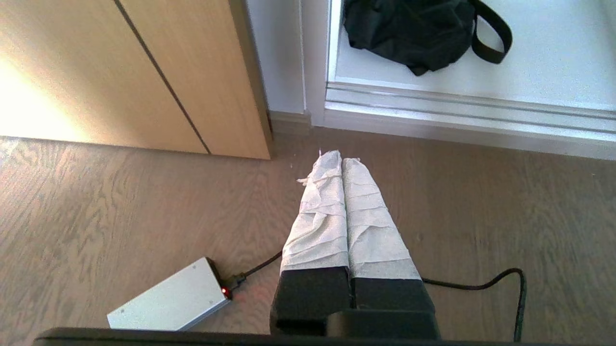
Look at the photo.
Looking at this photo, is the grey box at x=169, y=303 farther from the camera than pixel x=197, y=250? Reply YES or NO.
NO

